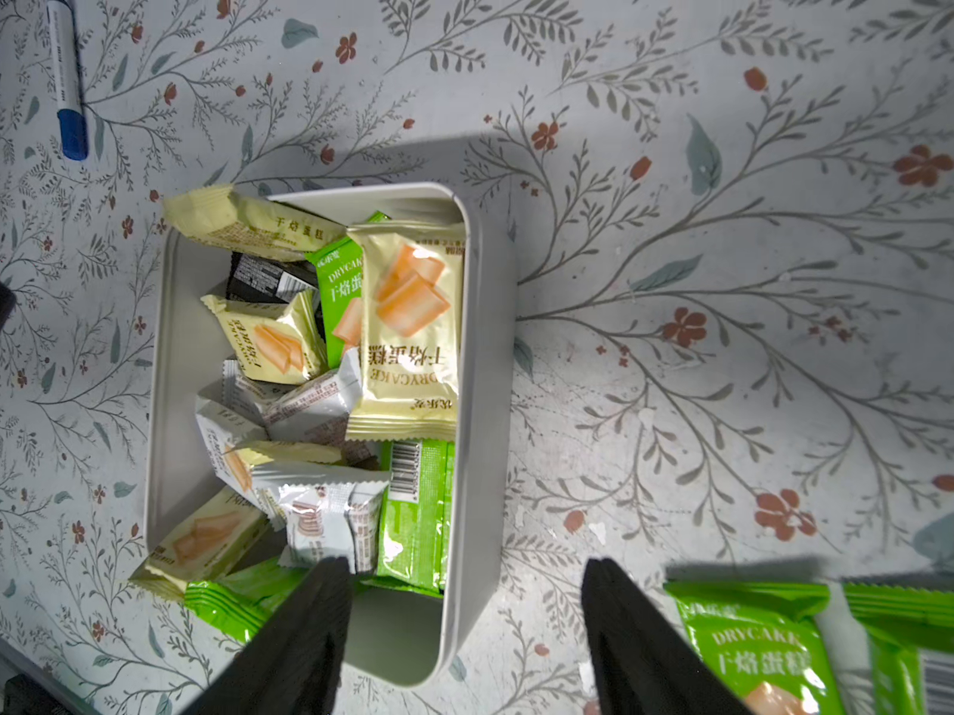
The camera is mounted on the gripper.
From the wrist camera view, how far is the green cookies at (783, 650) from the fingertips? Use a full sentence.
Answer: The gap from the gripper tips to the green cookies at (783, 650) is around 13.3cm.
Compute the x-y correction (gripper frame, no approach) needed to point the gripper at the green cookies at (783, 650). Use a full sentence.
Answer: The sideways and vertical offset from the gripper's axis to the green cookies at (783, 650) is 11.2cm right and 6.7cm down.
